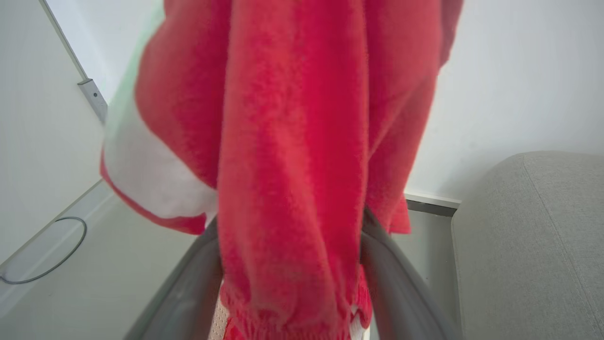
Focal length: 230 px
From this vantage point, how far off is point x=551, y=216?
=> ~0.290 meters
What's the as-the-crow-flies distance from point x=465, y=308 to point x=57, y=290?
=> ~0.944 meters
How much distance separates the camera from point x=126, y=281?
=> ~0.571 meters
What depth would a depth sensor at the camera report for point x=465, y=308?
=> ~0.388 meters
